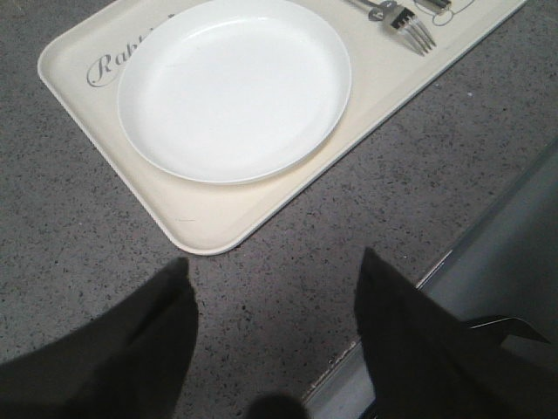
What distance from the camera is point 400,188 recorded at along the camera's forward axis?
0.984 feet

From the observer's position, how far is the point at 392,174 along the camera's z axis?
0.305 meters

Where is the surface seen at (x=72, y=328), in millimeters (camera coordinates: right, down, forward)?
(-134, 90, 280)

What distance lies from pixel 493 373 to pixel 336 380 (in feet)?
0.648

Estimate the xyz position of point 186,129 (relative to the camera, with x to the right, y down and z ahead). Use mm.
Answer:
(-74, -48, 339)

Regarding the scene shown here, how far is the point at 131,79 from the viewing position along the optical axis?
1.150ft

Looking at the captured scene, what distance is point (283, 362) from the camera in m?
0.257

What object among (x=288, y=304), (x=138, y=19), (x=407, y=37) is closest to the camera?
(x=288, y=304)

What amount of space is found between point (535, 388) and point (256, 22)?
36.6cm

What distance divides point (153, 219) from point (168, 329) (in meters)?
0.227

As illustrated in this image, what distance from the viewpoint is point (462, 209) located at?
288 millimetres

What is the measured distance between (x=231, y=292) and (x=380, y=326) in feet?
0.624

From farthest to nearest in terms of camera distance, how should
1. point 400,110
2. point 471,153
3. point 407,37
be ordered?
point 407,37 > point 400,110 > point 471,153

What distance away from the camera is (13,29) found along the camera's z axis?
42.2cm

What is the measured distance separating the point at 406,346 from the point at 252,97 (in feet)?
0.927

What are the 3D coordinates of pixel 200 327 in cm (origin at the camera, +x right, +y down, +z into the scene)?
(-5.0, 8.7, 27.2)

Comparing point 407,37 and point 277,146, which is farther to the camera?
point 407,37

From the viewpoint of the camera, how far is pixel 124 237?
1.004ft

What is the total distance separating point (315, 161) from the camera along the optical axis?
1.032 feet

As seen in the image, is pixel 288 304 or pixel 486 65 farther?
pixel 486 65

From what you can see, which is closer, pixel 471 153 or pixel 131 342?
pixel 131 342

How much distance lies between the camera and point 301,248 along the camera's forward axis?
0.288 metres

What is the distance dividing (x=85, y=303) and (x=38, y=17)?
0.301 meters
